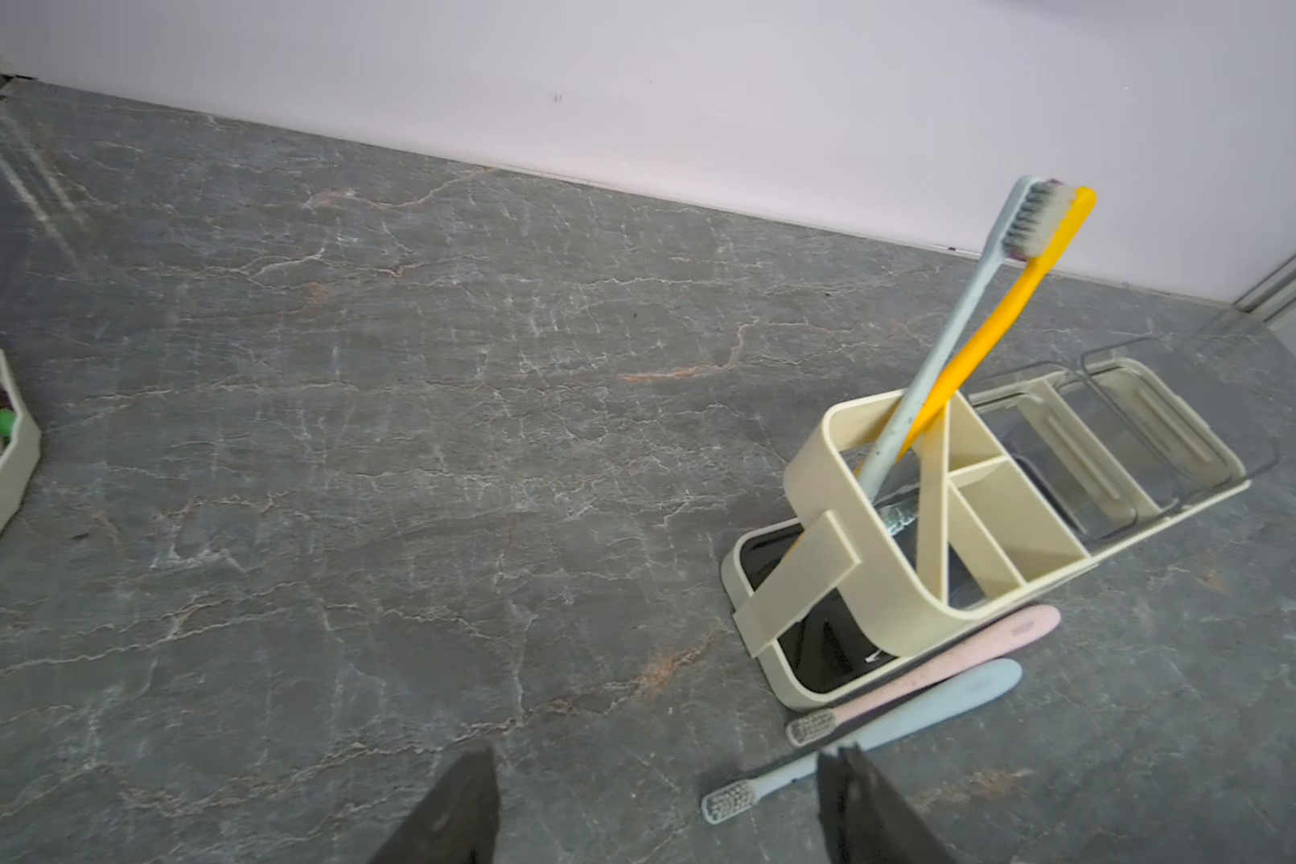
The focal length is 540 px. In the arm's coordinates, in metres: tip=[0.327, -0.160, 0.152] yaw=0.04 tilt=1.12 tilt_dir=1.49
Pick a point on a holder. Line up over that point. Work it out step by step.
Holder: at (874, 585)
Going straight down, the gripper lands at: (567, 847)
Offset right in the image ≈ 0.084 m
Offset up in the image ≈ 0.063 m
Image right, in the arm's axes = (cos(yaw), sin(yaw)) = (cos(0.04), sin(0.04)) = (0.999, 0.040)
Image up, in the arm's axes = (-sin(yaw), cos(yaw)) = (-0.040, 0.999)
Move = offset right × image right + offset up × image up = 0.084 × (0.999, 0.040) + 0.063 × (-0.040, 0.999) = (0.081, 0.066) m
Target = tip + move = (0.327, -0.160) + (0.081, 0.066) = (0.408, -0.094) m
Length of the move = √(0.081² + 0.066²) = 0.104 m
Lined up before the move (within 0.02 m)? 0.104 ≥ 0.02, so no
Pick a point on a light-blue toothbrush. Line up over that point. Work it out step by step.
Light-blue toothbrush: at (951, 335)
Going straight down, the gripper lands at: (567, 847)
Offset right in the image ≈ 0.110 m
Offset up in the image ≈ 0.137 m
Image right, in the arm's axes = (cos(yaw), sin(yaw)) = (cos(0.04), sin(0.04)) = (0.999, 0.040)
Image up, in the arm's axes = (-sin(yaw), cos(yaw)) = (-0.040, 0.999)
Move = offset right × image right + offset up × image up = 0.110 × (0.999, 0.040) + 0.137 × (-0.040, 0.999) = (0.104, 0.141) m
Target = tip + move = (0.327, -0.160) + (0.104, 0.141) = (0.431, -0.019) m
Length of the move = √(0.104² + 0.141²) = 0.175 m
Lined up before the move (within 0.02 m)? 0.175 ≥ 0.02, so no
